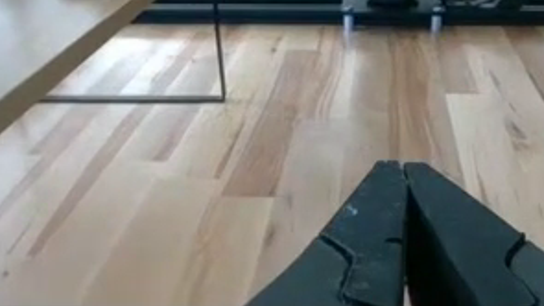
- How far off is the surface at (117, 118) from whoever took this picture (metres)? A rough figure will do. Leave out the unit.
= 0.56
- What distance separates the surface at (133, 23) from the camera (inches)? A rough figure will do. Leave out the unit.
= 32
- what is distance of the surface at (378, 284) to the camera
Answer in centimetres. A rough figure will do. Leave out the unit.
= 6
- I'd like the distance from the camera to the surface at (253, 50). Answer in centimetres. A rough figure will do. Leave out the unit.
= 69
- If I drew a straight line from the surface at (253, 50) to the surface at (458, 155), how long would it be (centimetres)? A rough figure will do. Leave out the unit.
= 31
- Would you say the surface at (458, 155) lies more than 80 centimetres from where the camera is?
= No.
